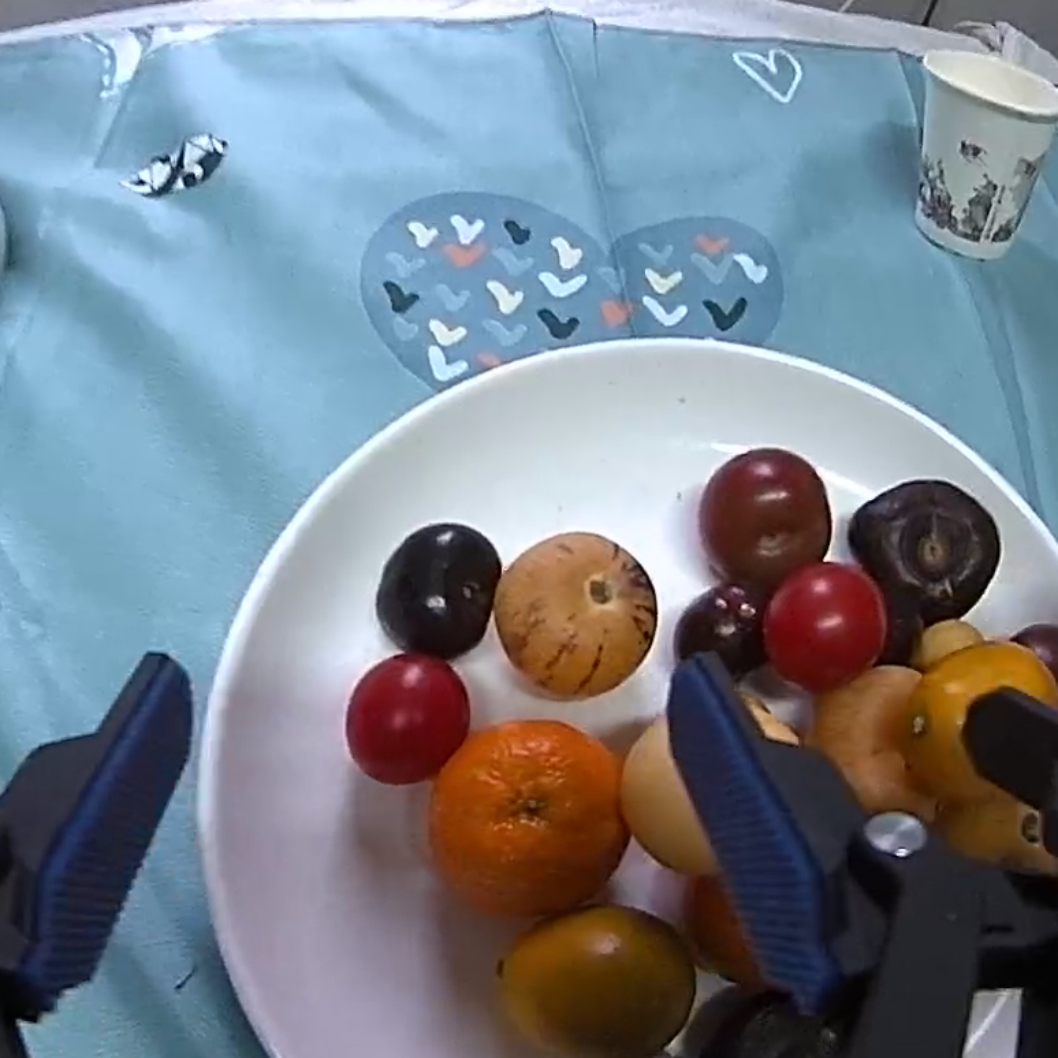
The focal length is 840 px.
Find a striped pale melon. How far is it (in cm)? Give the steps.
Location: (574, 614)
Edges: (542, 540), (612, 689)
Size in pixels = √((612 − 542)² + (689 − 540)²) = 165 px
Physical size ≈ 4.1 cm
Depth = focal length × physical size / size in pixels = 840 × 4.1 / 165 = 20.9 cm
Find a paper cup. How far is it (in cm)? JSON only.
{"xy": [982, 153], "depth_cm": 29.1}
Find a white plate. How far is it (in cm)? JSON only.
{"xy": [565, 427], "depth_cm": 24.7}
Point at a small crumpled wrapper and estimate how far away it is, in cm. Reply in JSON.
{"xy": [175, 167], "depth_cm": 35.3}
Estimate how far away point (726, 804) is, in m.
0.09
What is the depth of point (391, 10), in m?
0.44
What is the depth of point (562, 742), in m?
0.17
